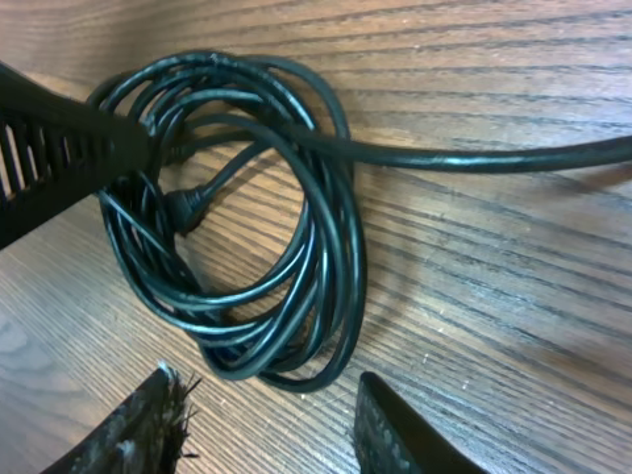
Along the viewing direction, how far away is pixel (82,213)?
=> Approx. 227 millimetres
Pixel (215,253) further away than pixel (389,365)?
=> Yes
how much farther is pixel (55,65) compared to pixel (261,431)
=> Approx. 83 millimetres
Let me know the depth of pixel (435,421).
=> Approx. 132 millimetres
